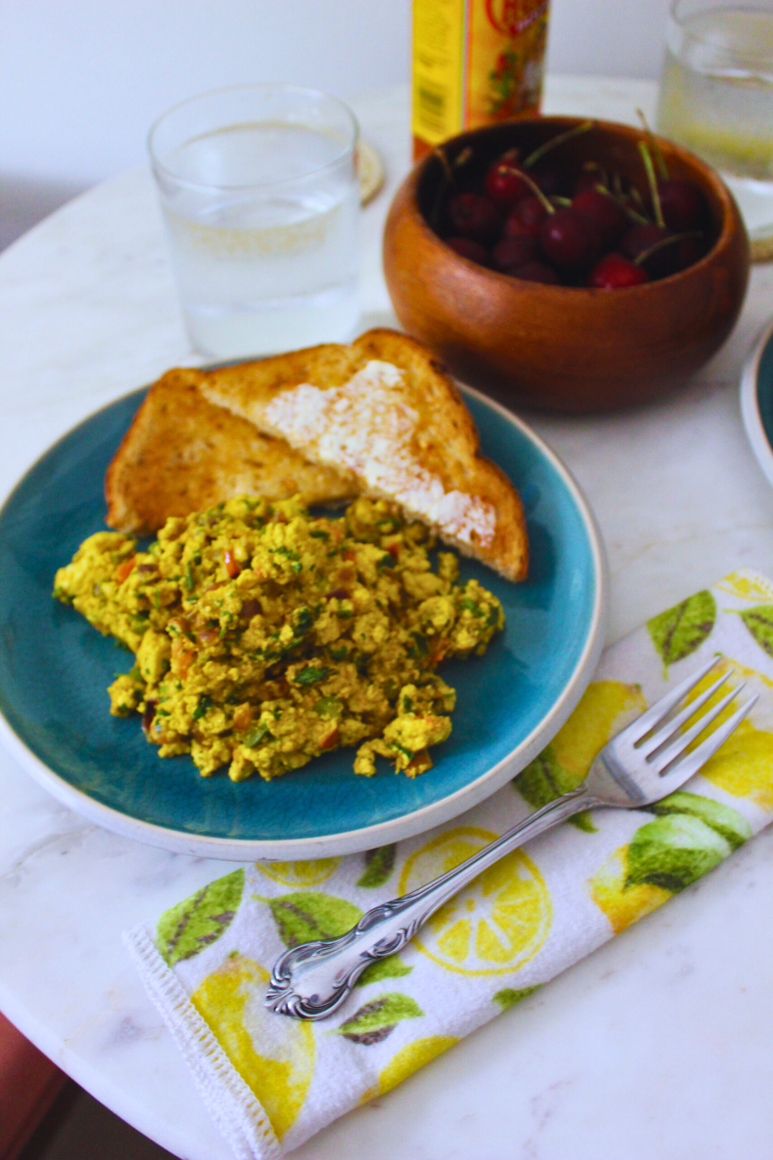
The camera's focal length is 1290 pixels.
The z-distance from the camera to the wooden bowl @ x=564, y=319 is eighteen inches.
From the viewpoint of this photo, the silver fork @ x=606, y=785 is sixteen inches away.
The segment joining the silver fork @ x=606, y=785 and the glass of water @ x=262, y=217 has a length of ten inches.
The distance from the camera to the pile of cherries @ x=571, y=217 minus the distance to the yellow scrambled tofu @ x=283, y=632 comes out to three inches.
